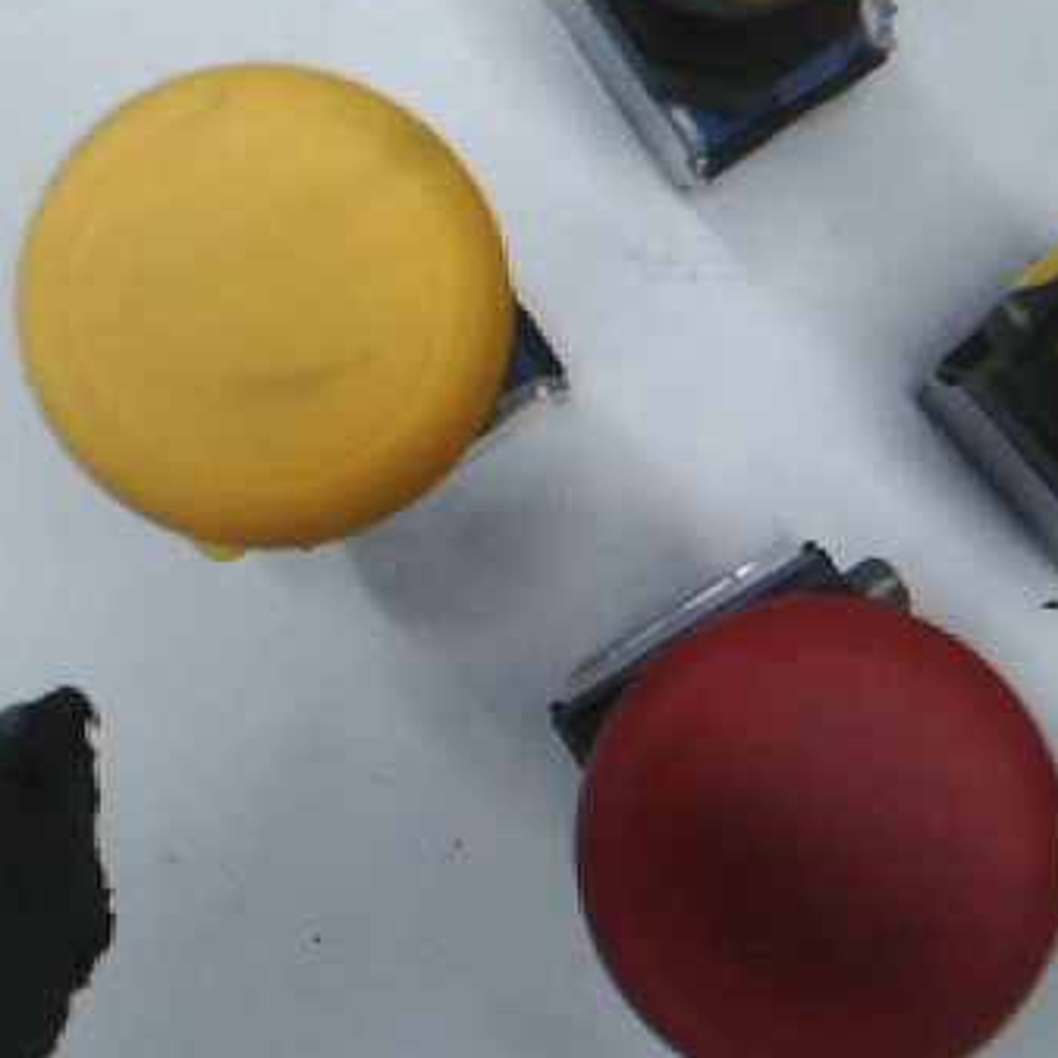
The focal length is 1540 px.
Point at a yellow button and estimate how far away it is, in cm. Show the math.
Location: (265, 306)
Opposite edges: (20, 307), (510, 307)
Size in pixels = 510 - 20 = 490 px
Real size ≈ 3.7 cm
Depth = focal length × real size / size in pixels = 1540 × 3.7 / 490 = 11.6 cm
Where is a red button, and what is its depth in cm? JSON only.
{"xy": [824, 842], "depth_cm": 11.7}
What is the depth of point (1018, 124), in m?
0.20
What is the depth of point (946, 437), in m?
0.19
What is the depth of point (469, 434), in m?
0.12
